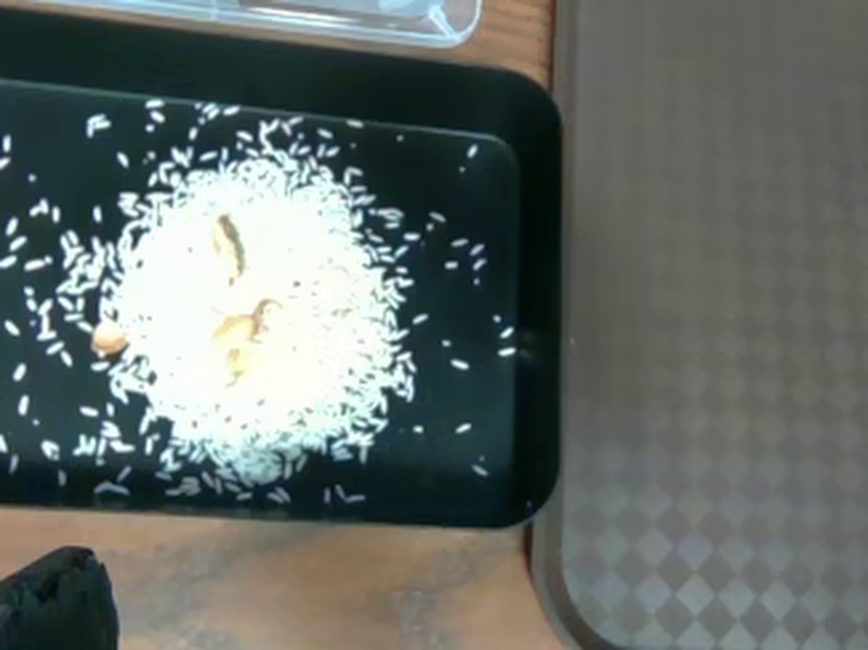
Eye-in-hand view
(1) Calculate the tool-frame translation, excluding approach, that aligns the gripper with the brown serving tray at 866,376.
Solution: 6.7 in right / 5.4 in down
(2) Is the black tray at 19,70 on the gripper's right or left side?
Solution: Left
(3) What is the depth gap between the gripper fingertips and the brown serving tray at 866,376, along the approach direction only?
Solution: 10.3 in
